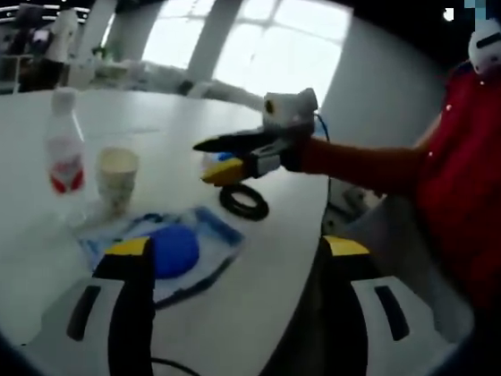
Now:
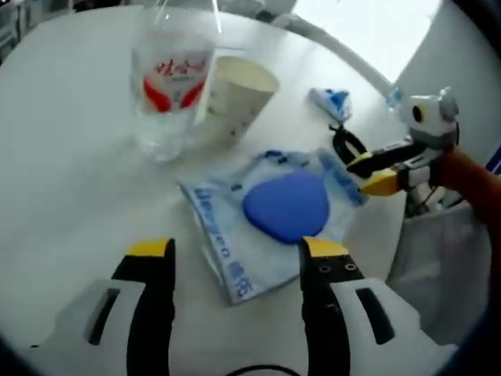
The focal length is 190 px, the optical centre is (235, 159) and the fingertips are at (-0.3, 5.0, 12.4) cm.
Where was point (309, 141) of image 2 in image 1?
[190, 201]
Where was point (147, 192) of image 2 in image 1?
[63, 247]
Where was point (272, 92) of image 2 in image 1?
[134, 170]
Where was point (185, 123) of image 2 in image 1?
[80, 200]
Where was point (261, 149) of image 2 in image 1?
[141, 214]
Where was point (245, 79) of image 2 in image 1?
[109, 166]
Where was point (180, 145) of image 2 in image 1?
[83, 215]
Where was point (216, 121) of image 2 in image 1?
[103, 197]
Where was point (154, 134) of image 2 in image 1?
[63, 208]
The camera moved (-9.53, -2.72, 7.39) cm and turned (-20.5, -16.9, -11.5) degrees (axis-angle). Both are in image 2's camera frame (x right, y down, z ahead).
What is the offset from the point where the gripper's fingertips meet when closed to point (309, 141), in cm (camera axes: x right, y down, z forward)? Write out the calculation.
Same point in image 1: (190, 201)
Lens distortion: too large to triangulate
Estimated depth ~ 28.2 cm
Right of the camera ~ 11.5 cm
Down from the camera ~ -3.0 cm
From the fingertips = (right, down, depth) - fingertips = (11.5, -3.0, 28.2) - (-0.3, 5.0, 12.4) = (11.8, -8.0, 15.8) cm
Between the fingers? no
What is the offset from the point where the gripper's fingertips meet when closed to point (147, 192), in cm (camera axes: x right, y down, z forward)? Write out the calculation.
Same point in image 1: (63, 247)
Lens distortion: too large to triangulate
Estimated depth ~ 14.7 cm
Right of the camera ~ -7.5 cm
Down from the camera ~ 2.8 cm
From the fingertips = (right, down, depth) - fingertips = (-7.5, 2.8, 14.7) - (-0.3, 5.0, 12.4) = (-7.2, -2.2, 2.3) cm
Between the fingers? no
